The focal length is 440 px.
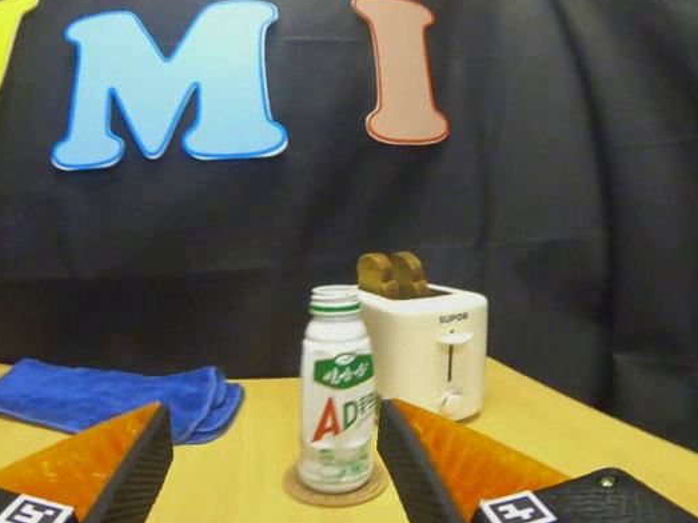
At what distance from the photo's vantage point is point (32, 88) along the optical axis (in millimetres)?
474

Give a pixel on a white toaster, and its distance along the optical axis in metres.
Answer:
(439, 352), 0.421 metres

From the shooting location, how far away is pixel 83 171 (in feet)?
1.679

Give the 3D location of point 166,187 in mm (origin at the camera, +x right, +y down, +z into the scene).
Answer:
(-254, -116, 547)

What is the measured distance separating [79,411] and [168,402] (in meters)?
0.109

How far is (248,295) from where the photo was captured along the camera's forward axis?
0.600 metres

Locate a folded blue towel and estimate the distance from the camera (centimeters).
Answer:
(96, 395), 42.9 centimeters

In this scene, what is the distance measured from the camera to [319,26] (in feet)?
1.957

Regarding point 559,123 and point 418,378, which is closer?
point 418,378

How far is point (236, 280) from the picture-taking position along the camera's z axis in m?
0.592

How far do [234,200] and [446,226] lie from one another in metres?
0.341

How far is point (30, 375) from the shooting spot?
1.478 ft

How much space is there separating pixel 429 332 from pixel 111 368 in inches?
19.00

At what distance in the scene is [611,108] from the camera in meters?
0.591

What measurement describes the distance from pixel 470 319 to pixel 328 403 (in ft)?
0.642

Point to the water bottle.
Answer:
(336, 390)

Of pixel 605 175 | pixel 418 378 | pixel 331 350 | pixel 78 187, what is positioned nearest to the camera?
pixel 331 350

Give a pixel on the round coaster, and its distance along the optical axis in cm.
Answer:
(335, 499), 31.5 cm

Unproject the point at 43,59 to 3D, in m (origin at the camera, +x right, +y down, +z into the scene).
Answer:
(-0.474, -0.363, 0.474)

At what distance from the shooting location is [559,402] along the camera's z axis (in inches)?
19.05

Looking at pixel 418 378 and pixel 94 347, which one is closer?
pixel 418 378
